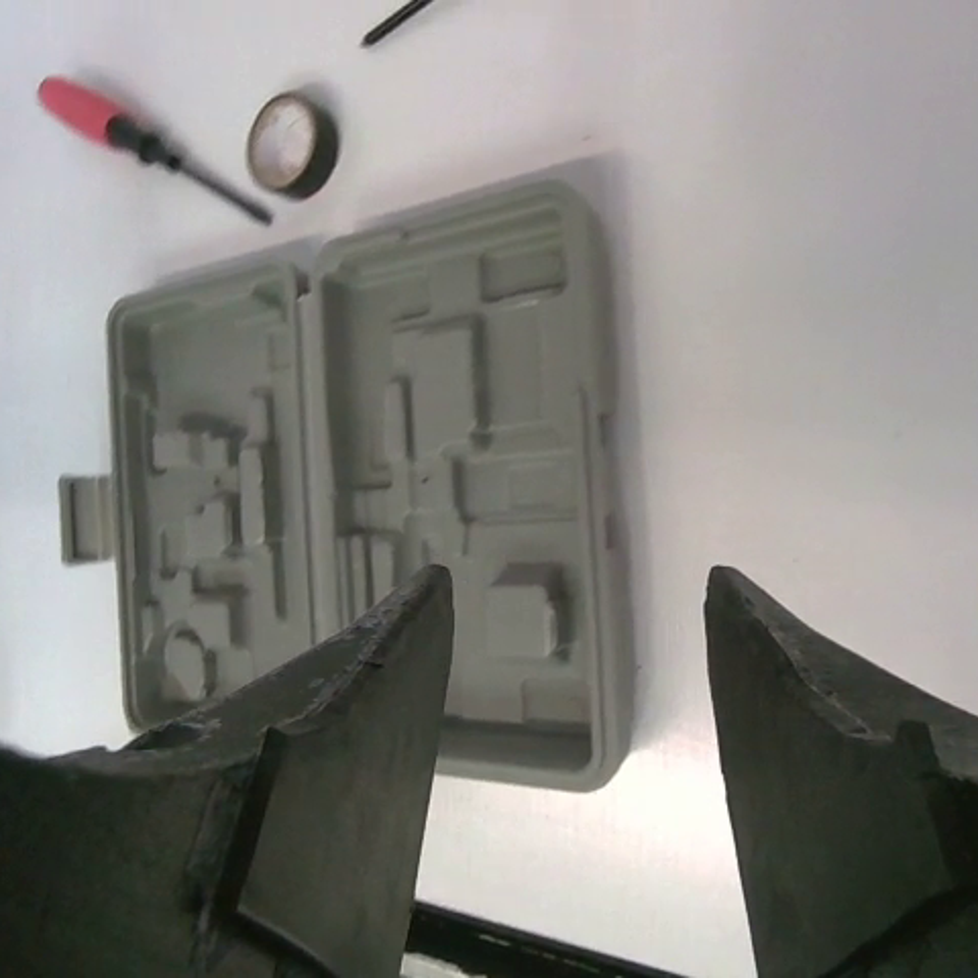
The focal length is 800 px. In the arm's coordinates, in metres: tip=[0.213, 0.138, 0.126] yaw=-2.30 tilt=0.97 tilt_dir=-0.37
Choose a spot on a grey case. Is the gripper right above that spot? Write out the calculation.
Grey case: pixel (459, 408)
Where the gripper would land: (748, 534)
Gap right in the image ≈ -0.100 m
Gap up in the image ≈ 0.043 m
Image right, in the arm's axes = (cos(yaw), sin(yaw)) = (cos(-2.30), sin(-2.30)) = (-0.666, -0.746)
Image up, in the arm's axes = (-sin(yaw), cos(yaw)) = (0.746, -0.666)
Move = gap right × image right + gap up × image up = -0.100 × (-0.666, -0.746) + 0.043 × (0.746, -0.666) = (0.099, 0.046) m
Goal = tip + move = (0.213, 0.138) + (0.099, 0.046) = (0.312, 0.184) m
Distance to move = √(0.099² + 0.046²) = 0.109 m
Lined up (within 0.02 m)? 0.109 ≥ 0.02, so no
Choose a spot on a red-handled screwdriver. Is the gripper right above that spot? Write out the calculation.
Red-handled screwdriver: pixel (133, 139)
Where the gripper would land: (748, 534)
Gap right in the image ≈ -0.294 m
Gap up in the image ≈ 0.179 m
Image right, in the arm's axes = (cos(yaw), sin(yaw)) = (cos(-2.30), sin(-2.30)) = (-0.666, -0.746)
Image up, in the arm's axes = (-sin(yaw), cos(yaw)) = (0.746, -0.666)
Move = gap right × image right + gap up × image up = -0.294 × (-0.666, -0.746) + 0.179 × (0.746, -0.666) = (0.329, 0.100) m
Goal = tip + move = (0.213, 0.138) + (0.329, 0.100) = (0.542, 0.238) m
Distance to move = √(0.329² + 0.100²) = 0.344 m
Lined up (within 0.02 m)? 0.344 ≥ 0.02, so no
